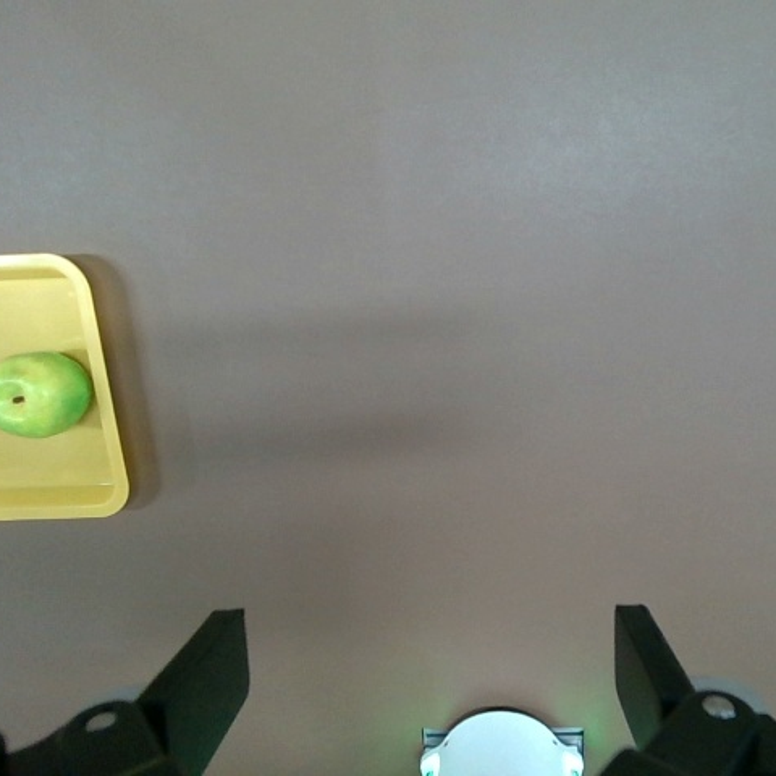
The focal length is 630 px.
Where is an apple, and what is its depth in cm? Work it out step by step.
Position in the image: (36, 392)
Edge pixels: (37, 353), (37, 438)
Size in the image = 438 - 353 = 85 px
Real size ≈ 7.9 cm
Depth = focal length · real size / size in the image = 630 · 7.9 / 85 = 58.6 cm
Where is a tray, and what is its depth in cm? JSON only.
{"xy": [49, 484], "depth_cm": 65.1}
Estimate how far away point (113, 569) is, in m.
0.680
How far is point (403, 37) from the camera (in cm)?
53.6
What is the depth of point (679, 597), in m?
0.669
